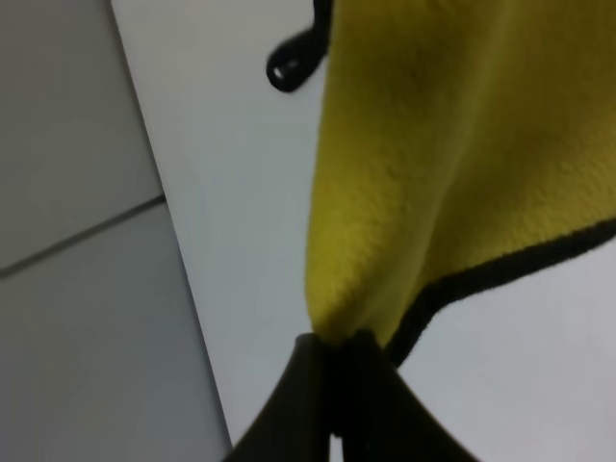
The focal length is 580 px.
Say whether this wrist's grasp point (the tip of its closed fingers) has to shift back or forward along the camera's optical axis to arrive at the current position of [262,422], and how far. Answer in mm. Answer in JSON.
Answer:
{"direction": "back", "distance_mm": 35}

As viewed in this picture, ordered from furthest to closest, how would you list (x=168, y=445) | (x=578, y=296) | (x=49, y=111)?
1. (x=168, y=445)
2. (x=49, y=111)
3. (x=578, y=296)

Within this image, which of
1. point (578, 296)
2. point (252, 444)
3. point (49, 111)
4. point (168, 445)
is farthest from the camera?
point (168, 445)

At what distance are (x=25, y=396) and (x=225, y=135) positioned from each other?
0.618 ft

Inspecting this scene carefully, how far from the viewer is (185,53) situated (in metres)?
0.327

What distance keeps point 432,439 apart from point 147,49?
31.9 centimetres

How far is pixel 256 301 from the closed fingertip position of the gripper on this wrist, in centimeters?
25.1

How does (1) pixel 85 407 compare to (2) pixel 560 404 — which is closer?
(2) pixel 560 404

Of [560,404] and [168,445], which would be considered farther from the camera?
[168,445]

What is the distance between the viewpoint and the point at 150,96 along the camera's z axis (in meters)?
0.364

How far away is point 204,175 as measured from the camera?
0.358 metres

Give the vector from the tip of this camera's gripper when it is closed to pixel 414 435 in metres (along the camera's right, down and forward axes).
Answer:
(0.011, -0.001, -0.040)

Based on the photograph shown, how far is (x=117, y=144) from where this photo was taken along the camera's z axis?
355 mm

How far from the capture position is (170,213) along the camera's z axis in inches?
15.63

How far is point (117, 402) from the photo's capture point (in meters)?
0.395

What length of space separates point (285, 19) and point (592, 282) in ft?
0.568

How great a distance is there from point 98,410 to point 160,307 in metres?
0.076

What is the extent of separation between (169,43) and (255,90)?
68mm

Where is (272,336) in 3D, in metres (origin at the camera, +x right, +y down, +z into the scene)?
(-0.026, 0.065, 0.373)

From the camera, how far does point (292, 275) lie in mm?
340

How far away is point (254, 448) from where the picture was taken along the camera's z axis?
3.21 inches

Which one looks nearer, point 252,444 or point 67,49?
point 252,444

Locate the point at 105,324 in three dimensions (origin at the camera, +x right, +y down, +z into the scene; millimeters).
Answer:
(-132, 57, 373)

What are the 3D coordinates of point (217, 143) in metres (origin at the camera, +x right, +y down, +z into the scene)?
(-0.056, -0.053, 0.339)

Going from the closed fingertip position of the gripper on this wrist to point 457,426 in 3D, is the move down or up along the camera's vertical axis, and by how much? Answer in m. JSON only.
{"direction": "down", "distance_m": 0.067}

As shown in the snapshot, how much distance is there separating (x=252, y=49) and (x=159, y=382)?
0.817 feet

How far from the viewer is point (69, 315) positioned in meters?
0.352
